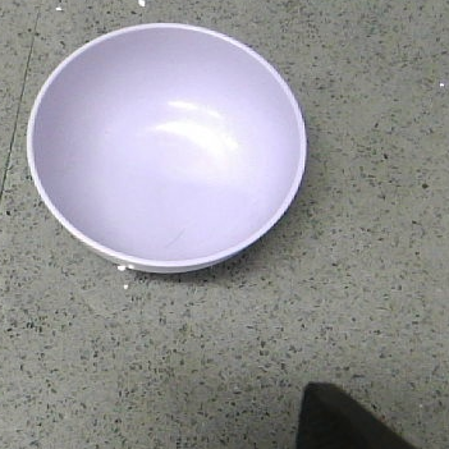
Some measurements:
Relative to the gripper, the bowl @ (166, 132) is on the right.
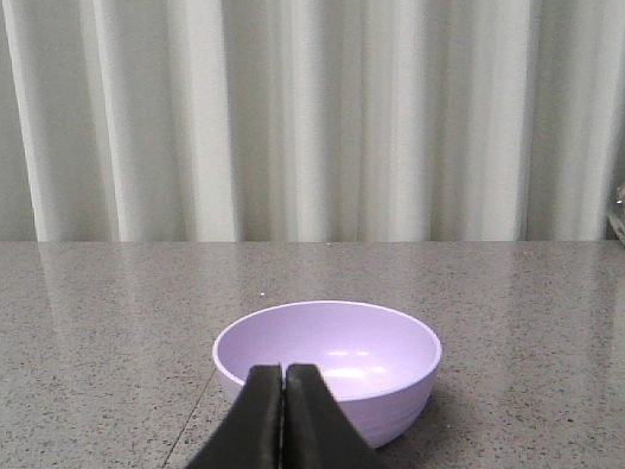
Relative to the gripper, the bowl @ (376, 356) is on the right.
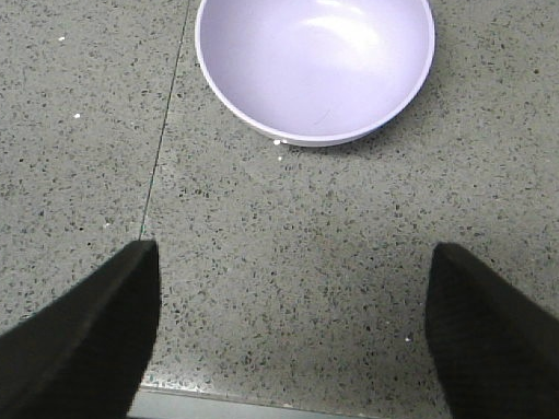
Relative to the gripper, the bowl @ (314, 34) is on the right.
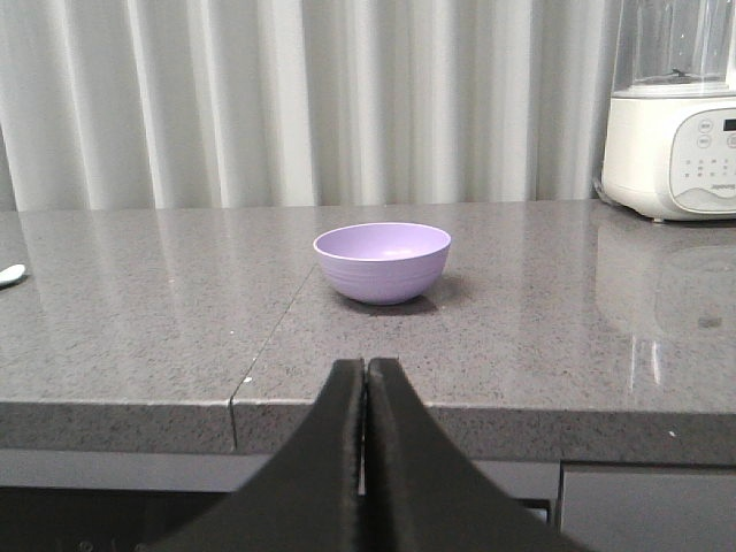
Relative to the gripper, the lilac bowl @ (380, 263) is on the right.
